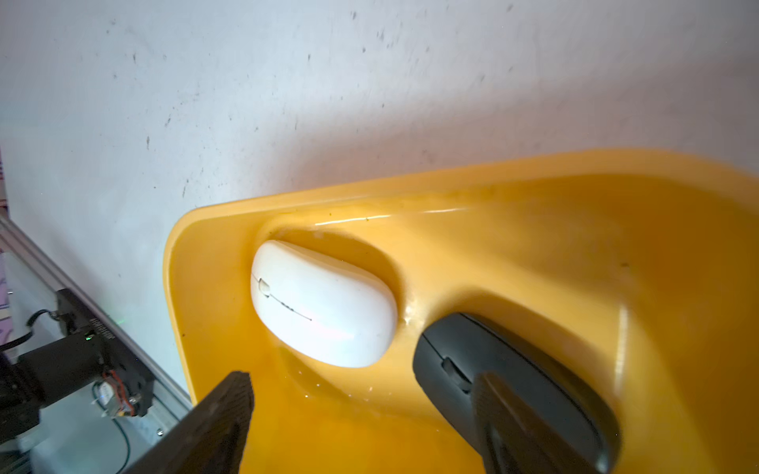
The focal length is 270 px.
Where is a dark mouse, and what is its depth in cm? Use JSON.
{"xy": [465, 348], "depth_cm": 13.8}
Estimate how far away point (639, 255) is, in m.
0.114
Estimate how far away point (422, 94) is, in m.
0.140
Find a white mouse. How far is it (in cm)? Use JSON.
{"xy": [322, 303], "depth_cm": 15.3}
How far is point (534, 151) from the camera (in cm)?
12.6
